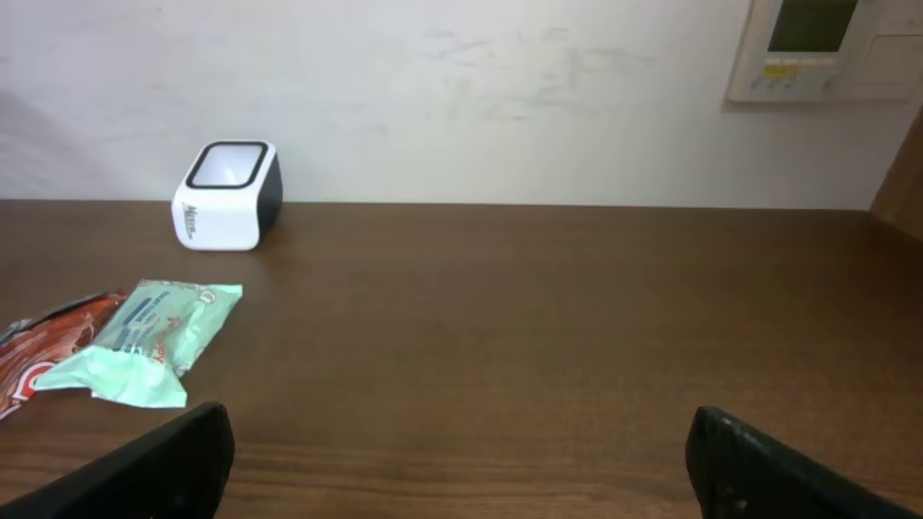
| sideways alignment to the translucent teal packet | Left by 8.2 inches |
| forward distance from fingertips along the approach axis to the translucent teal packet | 7.5 inches |
